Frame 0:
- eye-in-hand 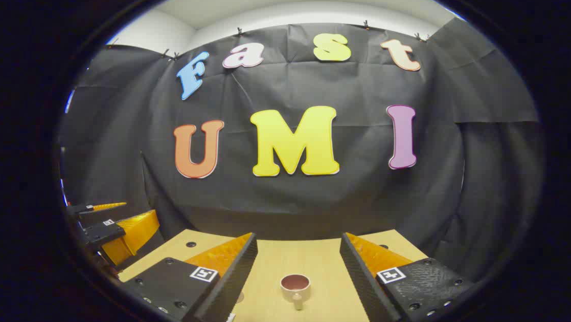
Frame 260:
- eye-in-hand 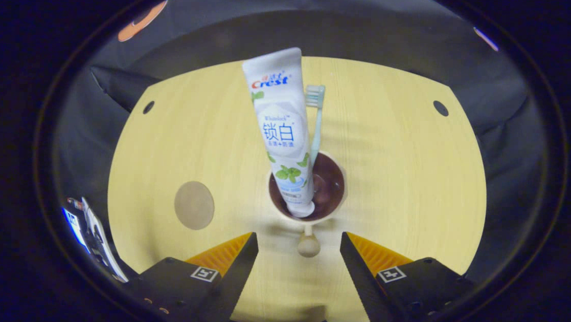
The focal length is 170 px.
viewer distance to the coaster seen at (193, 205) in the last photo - 26.2 centimeters
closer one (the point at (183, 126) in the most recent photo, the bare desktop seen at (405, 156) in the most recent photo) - the bare desktop seen at (405, 156) in the most recent photo
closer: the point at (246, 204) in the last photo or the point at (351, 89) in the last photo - the point at (246, 204) in the last photo
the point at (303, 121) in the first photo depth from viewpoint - 65.3 centimeters
